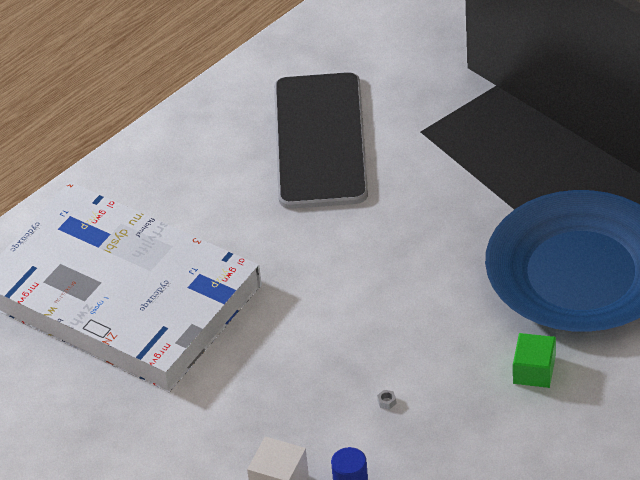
I want to know how far the block @ column 534, row 360 is from the camera. (Unit: meters) No need to be exact. Number only. 1.9
Camera distance of the nut @ column 386, row 403 (meters)? No need to be exact. Number only. 1.9
Tell me how far it is between the nut @ column 386, row 403 and the block @ column 534, row 360. (Unit: meters) No need to be exact. Number only. 0.1
How much distance lies between the book @ column 122, row 285 and the phone @ column 320, row 140, point to point (meters)? No need to be exact. Number only. 0.2
